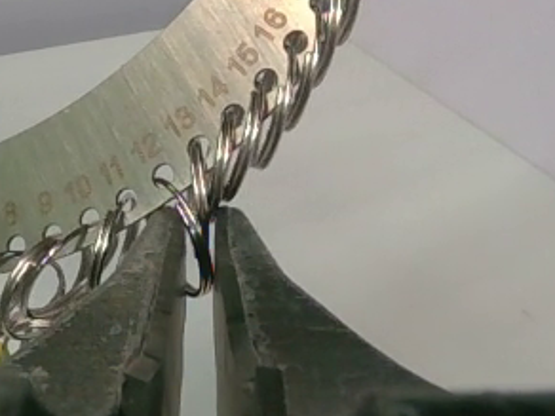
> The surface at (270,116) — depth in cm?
14.3
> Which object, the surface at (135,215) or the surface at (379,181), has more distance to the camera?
surface at (379,181)
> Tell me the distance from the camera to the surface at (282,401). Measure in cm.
6.7
